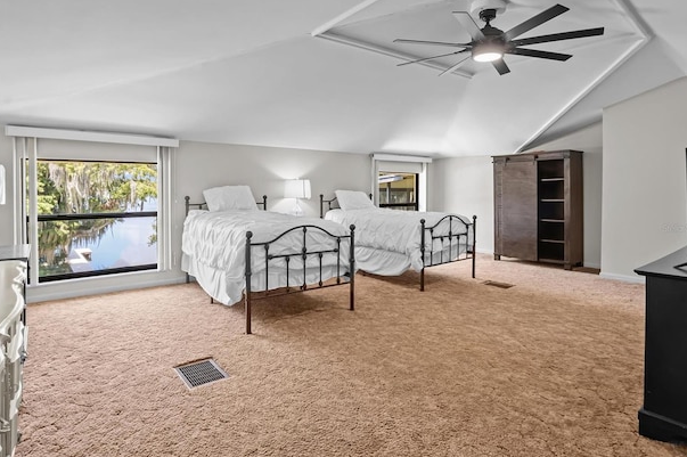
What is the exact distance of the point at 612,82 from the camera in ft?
15.9

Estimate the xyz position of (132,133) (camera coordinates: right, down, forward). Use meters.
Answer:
(-2.39, -1.07, 4.70)

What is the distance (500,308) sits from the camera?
406 centimetres

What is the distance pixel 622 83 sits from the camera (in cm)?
482

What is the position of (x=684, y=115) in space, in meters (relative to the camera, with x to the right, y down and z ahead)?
(3.70, -1.23, 4.59)

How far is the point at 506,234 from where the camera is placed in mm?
6619

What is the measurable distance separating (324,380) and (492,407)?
96cm

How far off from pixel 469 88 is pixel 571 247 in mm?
2665

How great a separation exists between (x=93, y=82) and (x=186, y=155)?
166cm

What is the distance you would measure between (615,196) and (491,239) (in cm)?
248

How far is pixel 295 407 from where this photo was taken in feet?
7.26

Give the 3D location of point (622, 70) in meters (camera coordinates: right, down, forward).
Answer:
(3.05, -1.73, 4.61)

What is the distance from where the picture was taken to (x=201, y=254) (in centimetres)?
423

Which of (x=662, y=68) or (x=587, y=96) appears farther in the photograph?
(x=587, y=96)

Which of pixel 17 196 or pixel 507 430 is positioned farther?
pixel 17 196

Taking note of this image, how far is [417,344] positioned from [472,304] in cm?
131

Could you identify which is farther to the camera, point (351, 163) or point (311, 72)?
point (351, 163)

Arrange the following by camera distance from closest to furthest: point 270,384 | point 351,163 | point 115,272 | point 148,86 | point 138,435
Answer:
point 138,435, point 270,384, point 148,86, point 115,272, point 351,163

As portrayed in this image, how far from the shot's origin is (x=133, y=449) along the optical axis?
1.84m

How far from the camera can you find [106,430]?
199cm

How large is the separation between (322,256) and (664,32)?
3579mm

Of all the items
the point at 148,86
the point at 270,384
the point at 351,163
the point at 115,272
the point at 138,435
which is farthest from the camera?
the point at 351,163

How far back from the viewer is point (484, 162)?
7.49 m
